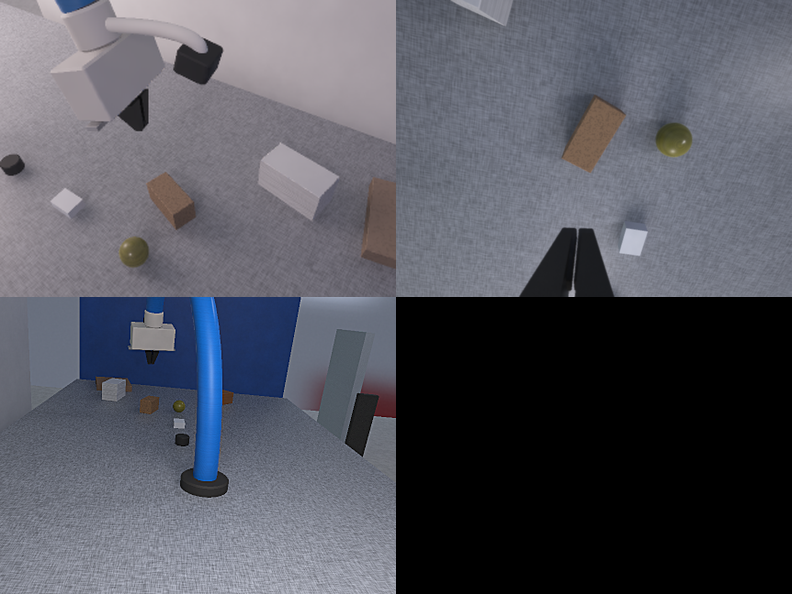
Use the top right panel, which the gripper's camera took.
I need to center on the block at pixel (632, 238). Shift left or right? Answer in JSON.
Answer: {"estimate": "right"}
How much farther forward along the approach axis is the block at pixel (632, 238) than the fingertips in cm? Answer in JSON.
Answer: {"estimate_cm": 10.1}
